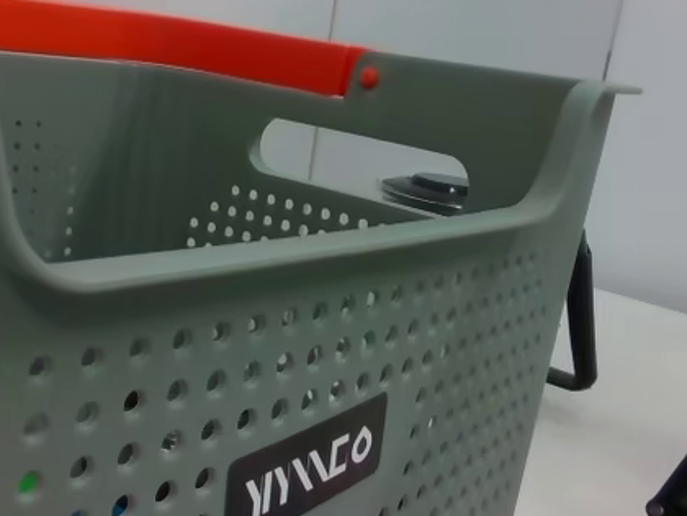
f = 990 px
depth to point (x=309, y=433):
22.4 cm
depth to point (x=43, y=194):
45.1 cm
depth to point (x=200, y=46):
46.5 cm
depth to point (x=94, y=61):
45.1 cm
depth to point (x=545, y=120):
37.0 cm
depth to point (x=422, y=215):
41.5 cm
